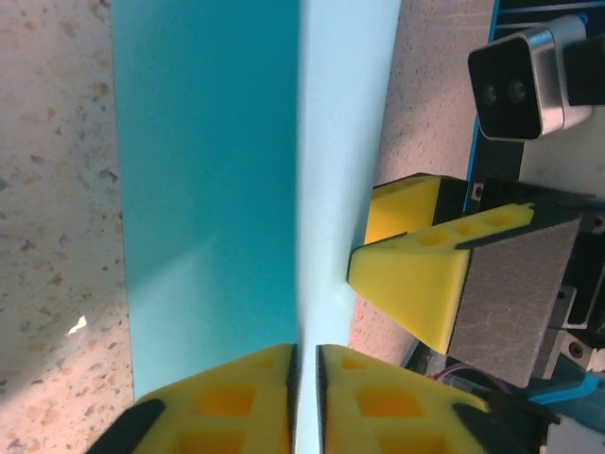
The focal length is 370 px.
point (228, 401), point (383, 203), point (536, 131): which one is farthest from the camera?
point (383, 203)

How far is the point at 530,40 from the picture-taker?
0.133 meters

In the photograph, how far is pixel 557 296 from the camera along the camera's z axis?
0.415 ft

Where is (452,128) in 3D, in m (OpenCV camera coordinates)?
(0.158, -0.104, 0.387)

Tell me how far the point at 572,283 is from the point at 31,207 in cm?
16.4

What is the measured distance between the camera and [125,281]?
97 millimetres

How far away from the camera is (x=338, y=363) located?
77 millimetres

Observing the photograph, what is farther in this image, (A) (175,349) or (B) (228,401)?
(A) (175,349)

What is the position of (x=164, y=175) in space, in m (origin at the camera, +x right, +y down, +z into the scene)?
(-0.037, -0.014, 0.099)

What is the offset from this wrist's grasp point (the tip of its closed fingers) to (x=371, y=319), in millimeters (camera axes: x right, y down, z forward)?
(52, 37, 190)

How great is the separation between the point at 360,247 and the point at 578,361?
9.2 centimetres

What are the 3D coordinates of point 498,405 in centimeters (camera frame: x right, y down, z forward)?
(20.4, 18.6, 37.8)

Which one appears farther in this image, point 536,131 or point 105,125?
point 536,131

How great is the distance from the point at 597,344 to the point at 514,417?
0.294m

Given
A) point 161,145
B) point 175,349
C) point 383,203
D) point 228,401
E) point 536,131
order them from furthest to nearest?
point 383,203 > point 536,131 > point 175,349 > point 161,145 > point 228,401

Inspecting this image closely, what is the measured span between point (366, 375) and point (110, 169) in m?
0.074

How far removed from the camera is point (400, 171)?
27.0 cm

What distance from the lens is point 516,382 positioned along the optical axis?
0.412 feet

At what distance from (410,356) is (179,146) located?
0.429 metres

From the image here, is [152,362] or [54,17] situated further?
[152,362]

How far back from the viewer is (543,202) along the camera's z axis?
12.9 cm

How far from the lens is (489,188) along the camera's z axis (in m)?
0.178

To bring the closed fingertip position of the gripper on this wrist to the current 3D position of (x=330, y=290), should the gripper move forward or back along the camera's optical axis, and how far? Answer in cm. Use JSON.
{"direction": "forward", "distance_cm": 2.8}

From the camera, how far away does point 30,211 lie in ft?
0.247

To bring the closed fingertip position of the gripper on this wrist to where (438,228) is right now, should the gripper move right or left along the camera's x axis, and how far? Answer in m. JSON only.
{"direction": "right", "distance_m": 0.047}

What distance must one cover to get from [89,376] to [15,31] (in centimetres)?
7.9

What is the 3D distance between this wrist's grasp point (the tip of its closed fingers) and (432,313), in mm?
46
